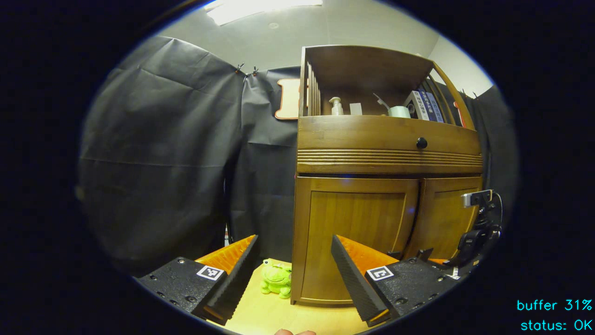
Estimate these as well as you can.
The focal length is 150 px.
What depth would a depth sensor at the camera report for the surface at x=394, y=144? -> 253 mm.
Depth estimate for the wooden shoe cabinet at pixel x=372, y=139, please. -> 268 mm.
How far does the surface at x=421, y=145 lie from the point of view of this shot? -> 224 mm.
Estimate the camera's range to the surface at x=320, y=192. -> 296 mm.
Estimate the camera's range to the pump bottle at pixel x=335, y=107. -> 505 mm.
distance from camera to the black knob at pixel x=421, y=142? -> 220 mm.
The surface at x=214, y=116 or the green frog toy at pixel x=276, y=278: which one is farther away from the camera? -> The surface at x=214, y=116.
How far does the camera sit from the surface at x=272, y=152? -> 747 mm.
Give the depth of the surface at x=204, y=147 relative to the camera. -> 477 mm.
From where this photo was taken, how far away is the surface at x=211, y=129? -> 507 mm.
